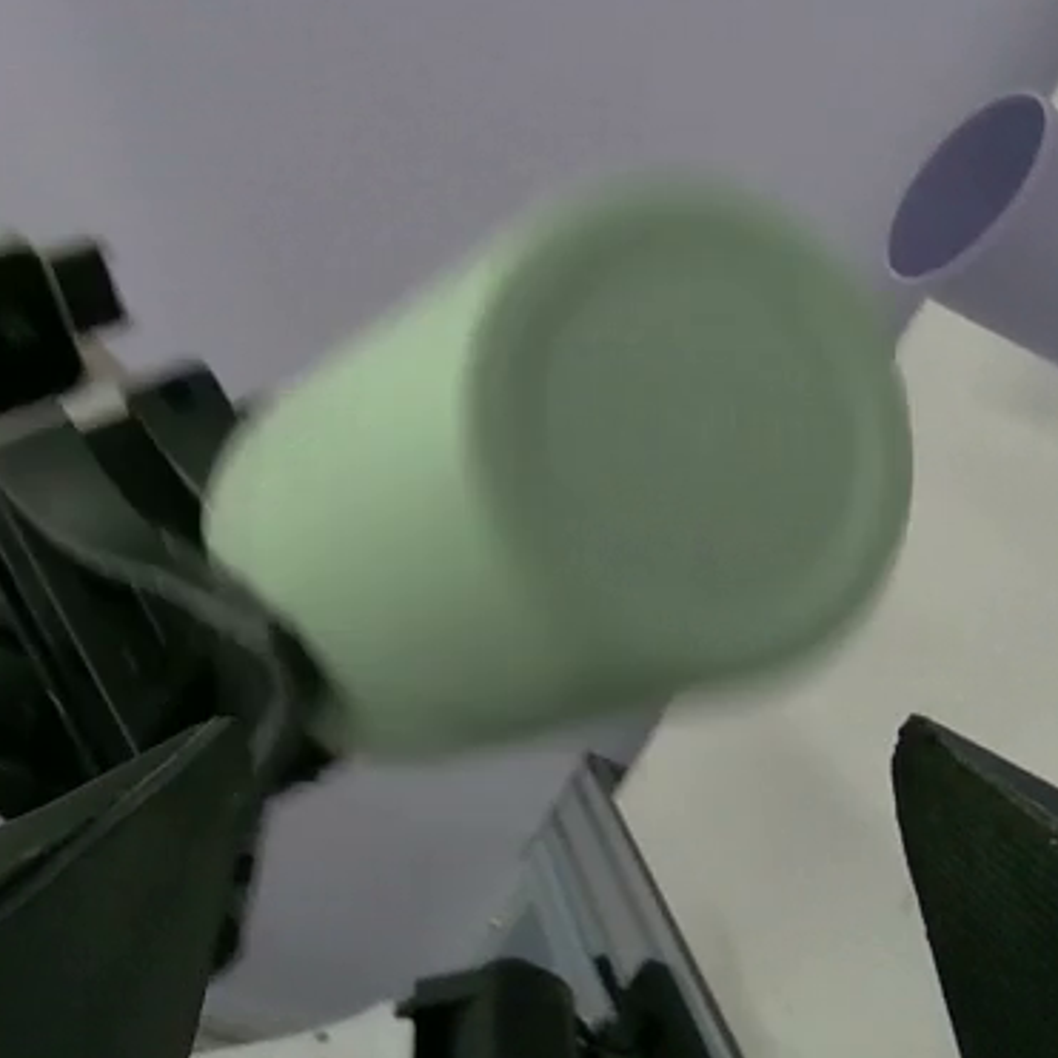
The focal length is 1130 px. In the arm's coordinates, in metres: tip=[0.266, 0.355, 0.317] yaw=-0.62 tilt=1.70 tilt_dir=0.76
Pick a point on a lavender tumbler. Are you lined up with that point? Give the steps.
Lavender tumbler: pixel (1019, 229)
Spot straight below the gripper: (565, 717)
Gap right in the picture ≈ 0.057 m
Gap up in the picture ≈ 0.304 m
Picture right, in the arm's axes = (cos(yaw), sin(yaw)) = (cos(-0.62), sin(-0.62)) = (0.814, -0.581)
Picture up, in the arm's axes = (-sin(yaw), cos(yaw)) = (0.581, 0.814)
Move = gap right * picture right + gap up * picture up = 0.057 * (0.814, -0.581) + 0.304 * (0.581, 0.814) = (0.223, 0.214) m
New position = tip + move = (0.266, 0.355) + (0.223, 0.214) = (0.489, 0.569) m
Distance to move = sqrt(0.223^2 + 0.214^2) = 0.309 m
Lined up (within 0.02 m)? 0.309 >= 0.02, so no
